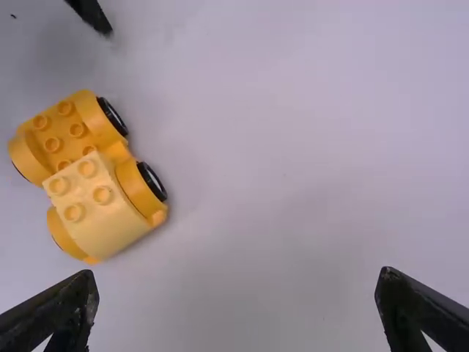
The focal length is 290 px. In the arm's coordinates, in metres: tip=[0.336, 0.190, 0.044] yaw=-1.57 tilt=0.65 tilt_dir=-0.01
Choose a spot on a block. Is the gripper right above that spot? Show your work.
Block: pixel (91, 198)
Spot straight below the gripper: (237, 262)
Gap right in the image ≈ -0.072 m
Gap up in the image ≈ 0.035 m
Image right, in the arm's axes = (cos(yaw), sin(yaw)) = (cos(-1.57), sin(-1.57)) = (0.001, -1.000)
Image up, in the arm's axes = (-sin(yaw), cos(yaw)) = (1.000, 0.001)
Move = gap right × image right + gap up × image up = -0.072 × (0.001, -1.000) + 0.035 × (1.000, 0.001) = (0.035, 0.072) m
Target = tip + move = (0.336, 0.190) + (0.035, 0.072) = (0.371, 0.262) m
Distance to move = √(0.035² + 0.072²) = 0.080 m
Lined up (within 0.02 m)? 0.080 ≥ 0.02, so no
